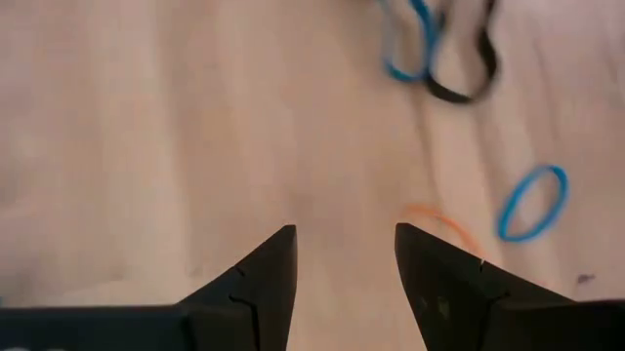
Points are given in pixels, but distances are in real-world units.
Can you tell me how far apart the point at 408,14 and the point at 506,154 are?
0.464ft

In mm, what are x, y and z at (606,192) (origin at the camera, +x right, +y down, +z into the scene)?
(247, 11, 265)

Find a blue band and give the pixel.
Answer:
(532, 203)

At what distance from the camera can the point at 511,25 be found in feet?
0.88

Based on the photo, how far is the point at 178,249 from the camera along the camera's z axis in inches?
8.97

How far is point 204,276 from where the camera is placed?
0.23 meters

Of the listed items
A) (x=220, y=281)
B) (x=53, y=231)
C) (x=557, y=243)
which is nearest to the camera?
(x=220, y=281)

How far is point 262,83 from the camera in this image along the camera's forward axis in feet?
0.80

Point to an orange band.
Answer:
(441, 226)

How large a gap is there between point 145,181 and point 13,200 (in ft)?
0.29

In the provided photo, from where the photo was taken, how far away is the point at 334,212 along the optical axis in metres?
0.24

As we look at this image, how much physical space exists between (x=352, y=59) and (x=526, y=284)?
222 millimetres

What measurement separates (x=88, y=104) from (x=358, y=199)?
0.21 meters

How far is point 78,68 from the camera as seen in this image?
9.09 inches

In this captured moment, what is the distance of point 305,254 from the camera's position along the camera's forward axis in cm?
23.7

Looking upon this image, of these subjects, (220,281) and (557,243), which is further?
(557,243)

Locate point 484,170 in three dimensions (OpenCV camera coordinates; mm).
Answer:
(138, -7, 256)

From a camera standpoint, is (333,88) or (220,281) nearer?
(220,281)

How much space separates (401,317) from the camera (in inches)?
9.44
